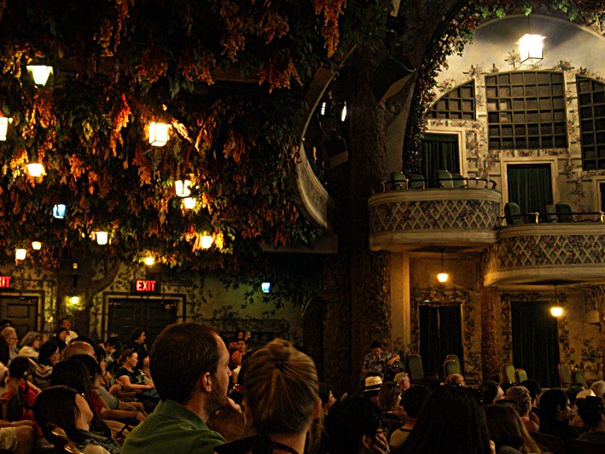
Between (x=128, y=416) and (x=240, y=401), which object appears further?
(x=128, y=416)

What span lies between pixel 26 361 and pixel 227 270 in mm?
13312

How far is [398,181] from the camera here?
16.9 m

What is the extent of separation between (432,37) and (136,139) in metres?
9.62

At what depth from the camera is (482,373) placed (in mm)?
19802

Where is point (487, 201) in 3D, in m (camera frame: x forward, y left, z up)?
(16.71, -3.82, 0.52)

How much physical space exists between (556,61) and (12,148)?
16482mm

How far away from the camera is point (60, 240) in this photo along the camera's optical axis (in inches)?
687

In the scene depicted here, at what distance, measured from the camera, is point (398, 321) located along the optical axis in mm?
17796

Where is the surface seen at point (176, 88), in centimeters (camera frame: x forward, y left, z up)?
(773, 123, 135)

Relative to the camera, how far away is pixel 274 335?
20.6 meters

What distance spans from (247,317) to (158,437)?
18002 millimetres

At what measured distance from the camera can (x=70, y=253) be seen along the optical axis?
18854mm

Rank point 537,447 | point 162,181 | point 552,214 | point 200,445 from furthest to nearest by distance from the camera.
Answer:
point 552,214
point 162,181
point 537,447
point 200,445

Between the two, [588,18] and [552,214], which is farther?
[588,18]

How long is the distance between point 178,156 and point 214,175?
826mm

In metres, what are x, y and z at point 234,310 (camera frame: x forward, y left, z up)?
(20.55, 1.77, -2.15)

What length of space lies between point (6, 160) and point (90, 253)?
8.81 m

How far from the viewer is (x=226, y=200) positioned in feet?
43.0

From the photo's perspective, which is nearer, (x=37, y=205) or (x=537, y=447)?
(x=537, y=447)

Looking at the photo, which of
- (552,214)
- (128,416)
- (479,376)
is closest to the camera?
(128,416)

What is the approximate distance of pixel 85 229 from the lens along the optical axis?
16.3 metres

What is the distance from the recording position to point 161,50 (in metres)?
6.93
